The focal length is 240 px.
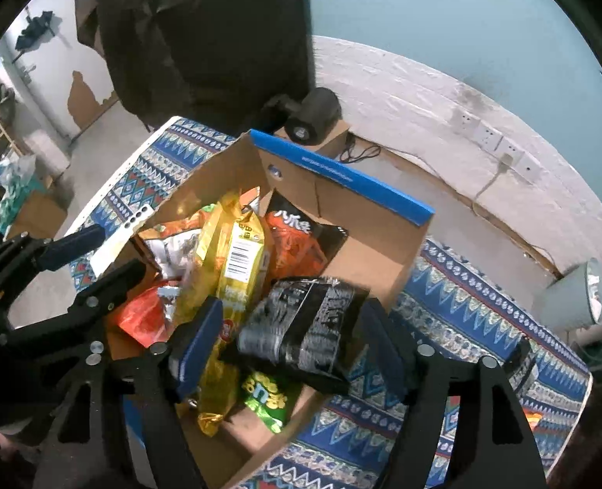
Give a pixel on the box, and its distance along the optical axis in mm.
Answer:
(371, 258), 285 mm

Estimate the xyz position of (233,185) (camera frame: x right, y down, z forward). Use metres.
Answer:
(-0.085, -0.074, 0.287)

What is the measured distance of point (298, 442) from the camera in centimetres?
19.0

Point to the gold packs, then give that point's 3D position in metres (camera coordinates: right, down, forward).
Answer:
(239, 258), at (-0.048, 0.011, 0.184)

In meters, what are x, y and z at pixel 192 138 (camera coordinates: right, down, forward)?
(-0.209, -0.206, 0.399)

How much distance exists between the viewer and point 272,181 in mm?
323

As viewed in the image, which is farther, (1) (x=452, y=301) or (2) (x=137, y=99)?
(2) (x=137, y=99)

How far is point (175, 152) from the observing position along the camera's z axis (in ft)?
1.303

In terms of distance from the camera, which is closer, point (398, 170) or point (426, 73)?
point (426, 73)

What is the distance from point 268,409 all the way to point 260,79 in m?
0.746

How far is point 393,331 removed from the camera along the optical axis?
8.5 cm

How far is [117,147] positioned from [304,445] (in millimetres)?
1727

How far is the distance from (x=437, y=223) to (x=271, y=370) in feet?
2.580

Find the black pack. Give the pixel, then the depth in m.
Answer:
[305, 328], 0.150 m

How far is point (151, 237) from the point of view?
188 millimetres

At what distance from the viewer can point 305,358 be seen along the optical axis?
133 mm

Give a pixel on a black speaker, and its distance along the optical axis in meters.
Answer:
(313,114), 0.688 meters

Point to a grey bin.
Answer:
[577, 297]

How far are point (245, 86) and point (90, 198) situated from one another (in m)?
1.167

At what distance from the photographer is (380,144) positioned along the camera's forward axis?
2.696 feet

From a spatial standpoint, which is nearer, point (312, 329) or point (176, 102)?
point (312, 329)

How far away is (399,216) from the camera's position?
0.207 metres
